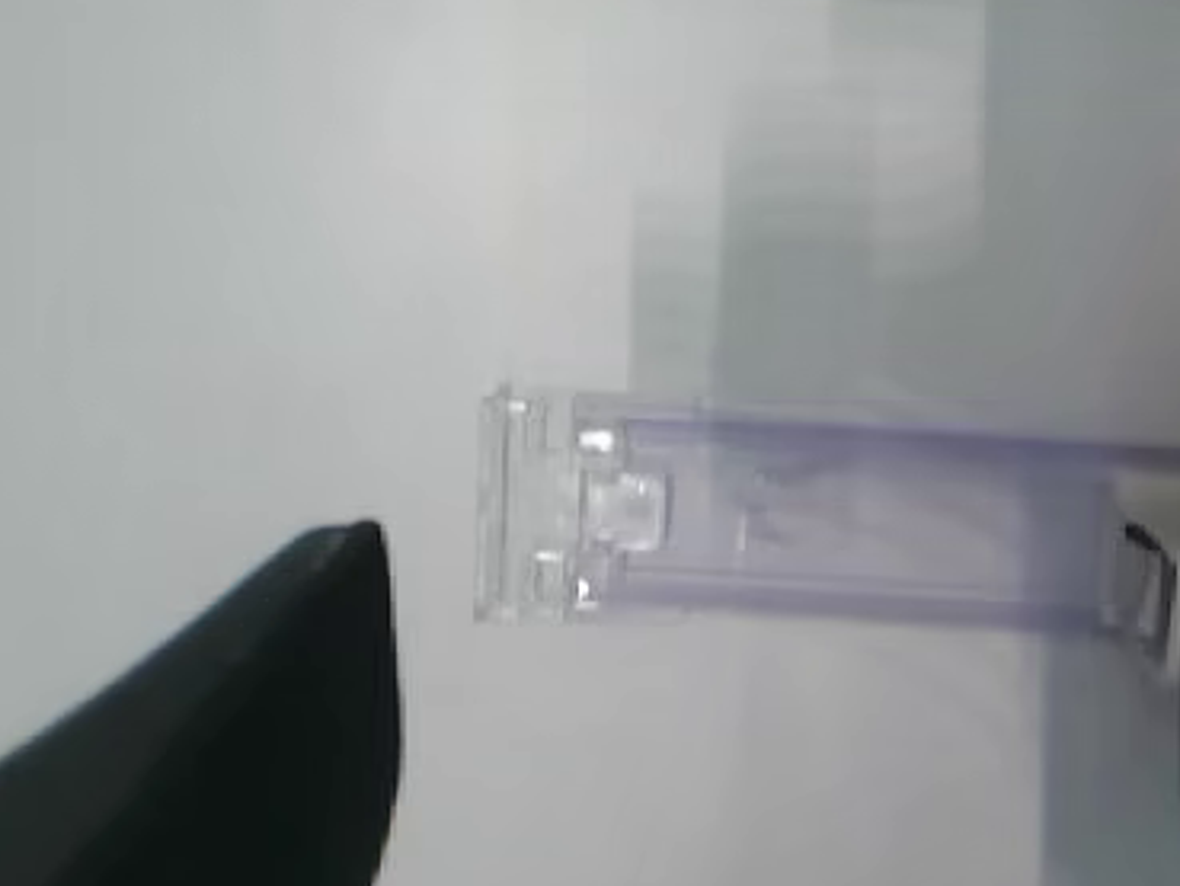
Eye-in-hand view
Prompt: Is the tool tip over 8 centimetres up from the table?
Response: yes

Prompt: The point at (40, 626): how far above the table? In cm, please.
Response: The point at (40, 626) is 0.0 centimetres above the table.

